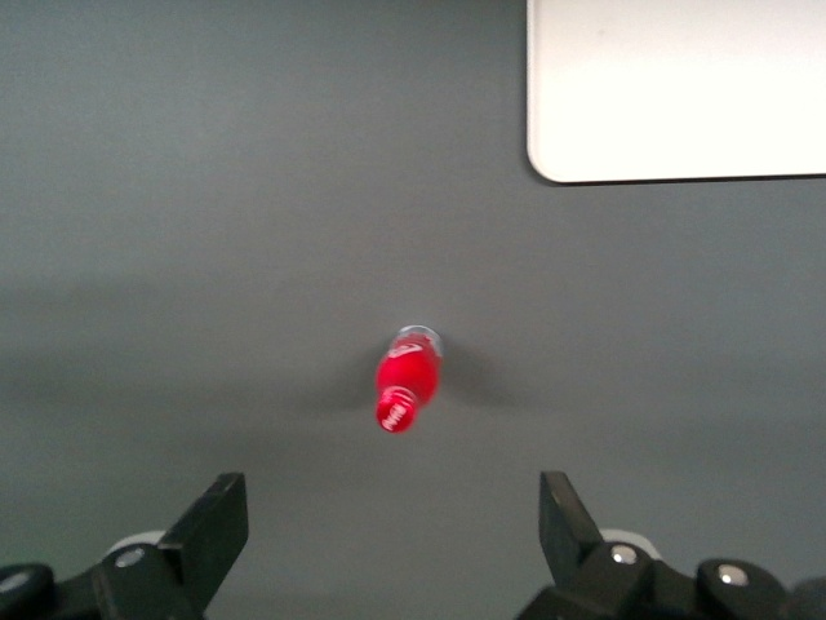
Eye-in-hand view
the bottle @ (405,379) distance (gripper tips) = 222mm
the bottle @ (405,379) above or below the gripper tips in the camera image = above
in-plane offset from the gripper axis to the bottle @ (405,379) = left: 1mm; down: 27mm
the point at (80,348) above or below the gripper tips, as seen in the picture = above
